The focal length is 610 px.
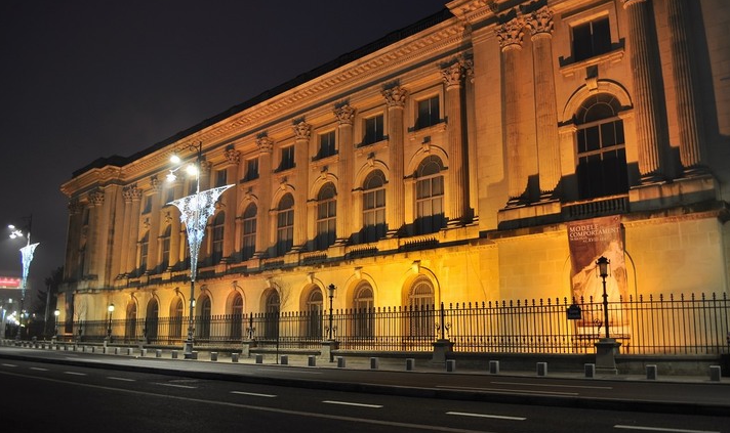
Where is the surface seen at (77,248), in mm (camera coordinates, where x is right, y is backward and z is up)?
(-30221, -63695, -3340)

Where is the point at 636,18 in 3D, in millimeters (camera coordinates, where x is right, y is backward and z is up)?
(10950, -24526, 7991)

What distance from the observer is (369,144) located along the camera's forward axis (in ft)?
120

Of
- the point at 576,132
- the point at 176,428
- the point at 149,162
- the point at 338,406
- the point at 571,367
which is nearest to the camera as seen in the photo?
the point at 176,428

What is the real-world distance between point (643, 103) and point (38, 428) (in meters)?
23.1

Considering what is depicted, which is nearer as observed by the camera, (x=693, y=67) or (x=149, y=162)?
(x=693, y=67)

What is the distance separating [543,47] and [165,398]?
22694 mm

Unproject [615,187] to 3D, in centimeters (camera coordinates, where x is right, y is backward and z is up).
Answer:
(1036, -2510, 119)

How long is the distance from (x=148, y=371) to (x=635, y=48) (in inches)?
863

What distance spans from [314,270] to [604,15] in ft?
68.3

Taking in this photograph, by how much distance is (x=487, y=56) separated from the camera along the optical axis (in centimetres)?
2978

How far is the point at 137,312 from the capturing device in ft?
175

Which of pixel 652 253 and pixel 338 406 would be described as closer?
pixel 338 406

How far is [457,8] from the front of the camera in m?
30.6

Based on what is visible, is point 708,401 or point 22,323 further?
point 22,323

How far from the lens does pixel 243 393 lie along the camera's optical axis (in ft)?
42.1

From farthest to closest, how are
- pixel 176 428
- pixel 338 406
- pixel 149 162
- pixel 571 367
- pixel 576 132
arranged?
pixel 149 162 > pixel 576 132 > pixel 571 367 > pixel 338 406 > pixel 176 428

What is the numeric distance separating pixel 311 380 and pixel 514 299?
12.9 metres

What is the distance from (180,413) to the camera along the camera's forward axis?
380 inches

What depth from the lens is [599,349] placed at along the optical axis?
1931 cm

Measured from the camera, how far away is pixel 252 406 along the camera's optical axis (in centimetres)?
1035

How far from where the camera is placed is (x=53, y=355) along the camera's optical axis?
3259 centimetres

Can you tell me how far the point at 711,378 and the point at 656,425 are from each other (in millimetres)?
9304
